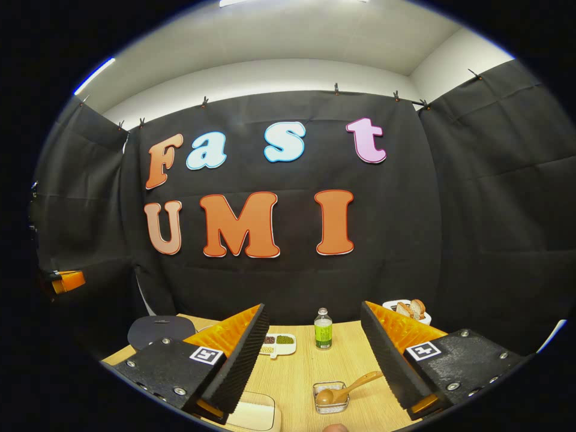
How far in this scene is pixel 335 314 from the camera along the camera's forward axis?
2.549 feet

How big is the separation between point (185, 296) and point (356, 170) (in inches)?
44.86

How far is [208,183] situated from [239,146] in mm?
245

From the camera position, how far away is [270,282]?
0.807m

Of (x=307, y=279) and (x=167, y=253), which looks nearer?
(x=307, y=279)

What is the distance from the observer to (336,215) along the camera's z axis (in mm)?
790

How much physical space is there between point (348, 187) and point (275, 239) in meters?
0.407

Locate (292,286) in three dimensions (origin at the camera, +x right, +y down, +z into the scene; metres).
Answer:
(0.014, 0.354, 0.798)

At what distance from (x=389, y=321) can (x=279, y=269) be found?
73.8 centimetres

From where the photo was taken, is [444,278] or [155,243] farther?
[155,243]

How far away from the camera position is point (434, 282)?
72.2 cm

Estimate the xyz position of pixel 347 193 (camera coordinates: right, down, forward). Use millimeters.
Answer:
(254, -111, 788)

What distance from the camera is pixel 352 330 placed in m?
0.642

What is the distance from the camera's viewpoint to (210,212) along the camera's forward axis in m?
0.831

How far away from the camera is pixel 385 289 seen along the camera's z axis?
75.9 cm

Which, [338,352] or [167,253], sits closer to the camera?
[338,352]

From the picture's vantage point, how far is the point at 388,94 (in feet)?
3.099
